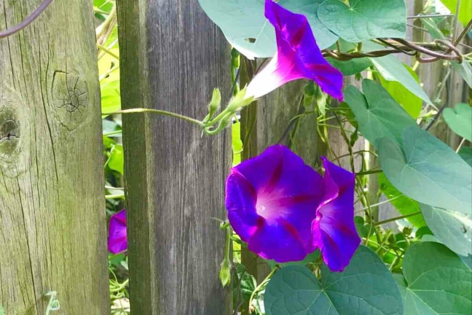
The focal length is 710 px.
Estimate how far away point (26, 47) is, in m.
0.417
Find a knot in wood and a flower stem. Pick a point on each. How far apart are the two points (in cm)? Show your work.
Knot in wood: pixel (70, 98), depth ≈ 43.9 cm
Flower stem: pixel (157, 112), depth ≈ 45.4 cm
Difference in the image plane ≈ 5.3 cm
Depth difference = 45.4 - 43.9 = 1.5 cm
Total distance = √(difference in the image plane² + depth difference²) = √(5.3² + 1.5²) = 5.5 cm
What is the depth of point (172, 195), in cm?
49.2
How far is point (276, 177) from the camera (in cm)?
49.0
